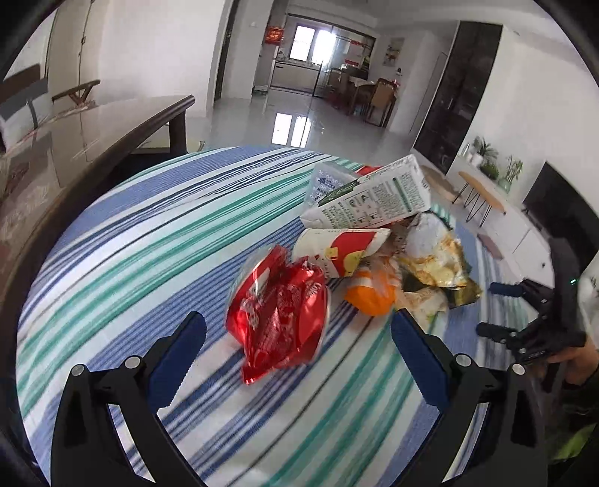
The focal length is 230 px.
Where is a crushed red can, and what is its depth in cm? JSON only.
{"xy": [277, 313], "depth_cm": 12.3}
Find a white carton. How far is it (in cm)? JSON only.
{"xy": [392, 193], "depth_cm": 16.0}
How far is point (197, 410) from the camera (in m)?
0.106
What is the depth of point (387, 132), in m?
3.325
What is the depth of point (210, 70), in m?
1.593
